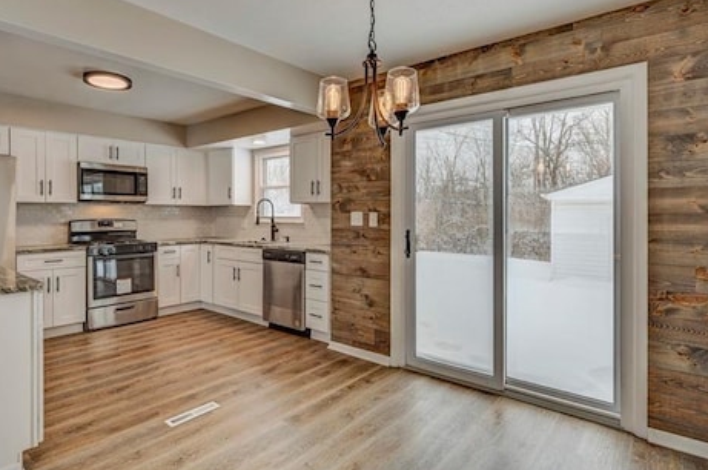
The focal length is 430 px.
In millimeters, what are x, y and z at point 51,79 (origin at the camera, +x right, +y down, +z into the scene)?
(-2777, -1428, 3615)

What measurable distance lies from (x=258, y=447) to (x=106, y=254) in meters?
3.35

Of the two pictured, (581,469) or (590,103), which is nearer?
(581,469)

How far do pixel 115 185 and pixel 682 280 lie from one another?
17.3ft

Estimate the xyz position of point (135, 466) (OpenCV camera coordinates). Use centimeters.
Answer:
(-112, 118, 212)

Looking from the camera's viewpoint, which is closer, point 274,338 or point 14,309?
point 14,309

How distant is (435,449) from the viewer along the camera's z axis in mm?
2455

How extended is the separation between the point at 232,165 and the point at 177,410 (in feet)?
11.8

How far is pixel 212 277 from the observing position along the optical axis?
5.49m

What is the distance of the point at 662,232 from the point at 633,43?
1.12 m

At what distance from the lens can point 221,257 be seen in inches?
212

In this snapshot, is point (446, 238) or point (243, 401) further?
point (446, 238)

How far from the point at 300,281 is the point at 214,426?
2082mm

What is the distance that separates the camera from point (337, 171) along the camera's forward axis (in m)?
4.10

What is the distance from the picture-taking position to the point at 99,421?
254 centimetres

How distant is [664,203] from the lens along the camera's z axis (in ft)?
8.44

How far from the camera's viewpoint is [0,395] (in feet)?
6.25

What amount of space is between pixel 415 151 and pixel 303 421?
2.25 m

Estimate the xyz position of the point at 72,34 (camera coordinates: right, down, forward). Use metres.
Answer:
(-1.52, -1.08, 2.13)

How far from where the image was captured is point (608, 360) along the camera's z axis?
9.39 ft

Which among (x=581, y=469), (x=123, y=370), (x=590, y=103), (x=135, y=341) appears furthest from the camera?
(x=135, y=341)

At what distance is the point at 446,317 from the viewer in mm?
3539

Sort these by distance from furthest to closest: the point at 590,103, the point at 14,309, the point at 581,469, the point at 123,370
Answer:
the point at 123,370, the point at 590,103, the point at 581,469, the point at 14,309
